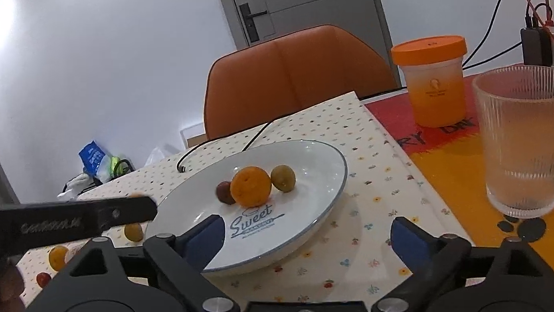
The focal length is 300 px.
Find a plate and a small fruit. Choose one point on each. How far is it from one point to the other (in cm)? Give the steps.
Plate: at (263, 234), depth ≈ 26.1 cm
Small fruit: at (250, 189), depth ≈ 29.9 cm
Gap across the image ≈ 4.0 cm
Depth gap = 29.9 - 26.1 = 3.8 cm
Total distance = √(gap across the image² + depth gap²) = √(4.0² + 3.8²) = 5.5 cm
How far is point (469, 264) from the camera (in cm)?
7.8
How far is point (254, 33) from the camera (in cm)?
160.7
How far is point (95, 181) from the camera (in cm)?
169.9
